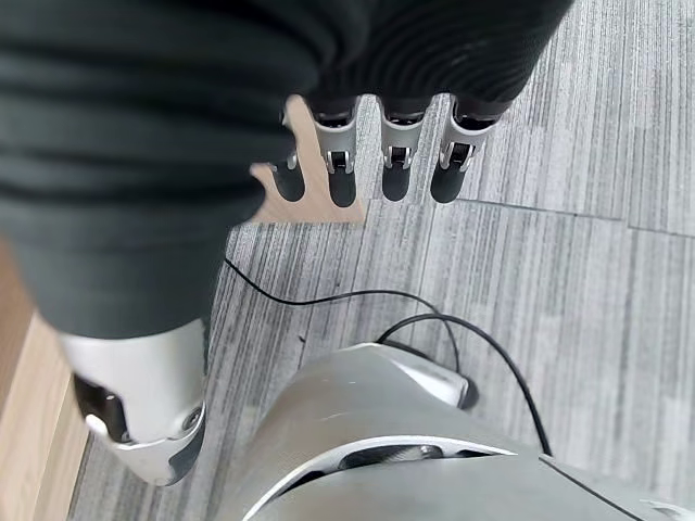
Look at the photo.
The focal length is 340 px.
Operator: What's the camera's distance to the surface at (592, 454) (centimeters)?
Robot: approx. 50.4 cm
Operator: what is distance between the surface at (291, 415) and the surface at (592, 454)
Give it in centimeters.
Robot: approx. 58.2 cm
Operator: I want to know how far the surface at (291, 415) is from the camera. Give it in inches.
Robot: approx. 5.6 in
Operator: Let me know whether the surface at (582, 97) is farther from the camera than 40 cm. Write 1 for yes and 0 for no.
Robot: 1
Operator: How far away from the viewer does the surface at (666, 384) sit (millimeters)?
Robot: approx. 509 mm
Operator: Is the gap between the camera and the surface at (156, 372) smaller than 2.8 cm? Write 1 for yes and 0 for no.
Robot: 0
